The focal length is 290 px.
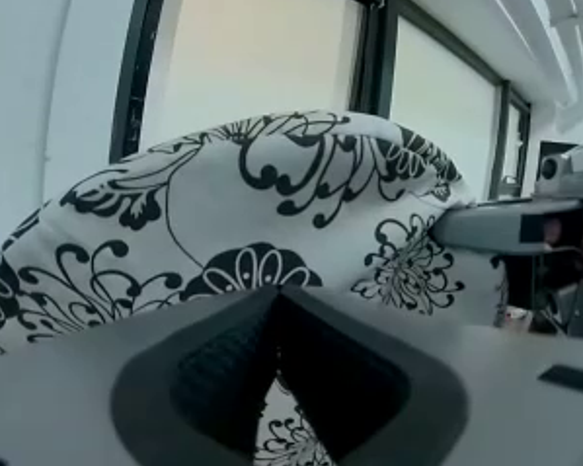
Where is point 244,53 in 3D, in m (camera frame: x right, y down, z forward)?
(-0.143, -0.543, 0.776)

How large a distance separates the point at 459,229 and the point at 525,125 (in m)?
3.421

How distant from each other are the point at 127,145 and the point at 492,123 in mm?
2516

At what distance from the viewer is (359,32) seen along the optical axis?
3.205 feet

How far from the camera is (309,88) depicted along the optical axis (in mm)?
953

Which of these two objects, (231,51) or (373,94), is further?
(373,94)

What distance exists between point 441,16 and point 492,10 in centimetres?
26.3

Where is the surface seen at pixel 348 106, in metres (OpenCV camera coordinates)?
(0.233, -0.492, 1.083)

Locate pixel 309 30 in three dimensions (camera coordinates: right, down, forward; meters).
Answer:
(0.073, -0.703, 0.866)

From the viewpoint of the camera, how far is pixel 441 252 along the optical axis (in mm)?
222

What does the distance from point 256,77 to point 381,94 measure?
1.658ft

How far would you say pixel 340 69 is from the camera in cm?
100.2

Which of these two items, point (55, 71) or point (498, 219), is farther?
point (55, 71)

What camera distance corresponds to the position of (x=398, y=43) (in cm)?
111.7

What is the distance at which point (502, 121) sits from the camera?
2.001 meters

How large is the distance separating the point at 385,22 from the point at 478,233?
1124 mm

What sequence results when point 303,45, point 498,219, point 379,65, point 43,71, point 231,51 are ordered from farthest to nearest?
point 379,65 → point 303,45 → point 231,51 → point 43,71 → point 498,219

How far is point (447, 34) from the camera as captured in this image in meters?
1.272

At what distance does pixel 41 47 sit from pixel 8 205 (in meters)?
0.239

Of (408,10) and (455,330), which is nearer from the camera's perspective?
(455,330)

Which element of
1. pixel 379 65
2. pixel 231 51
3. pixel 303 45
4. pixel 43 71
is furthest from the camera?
pixel 379 65

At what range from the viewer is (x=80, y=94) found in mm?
323

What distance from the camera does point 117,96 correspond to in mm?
541
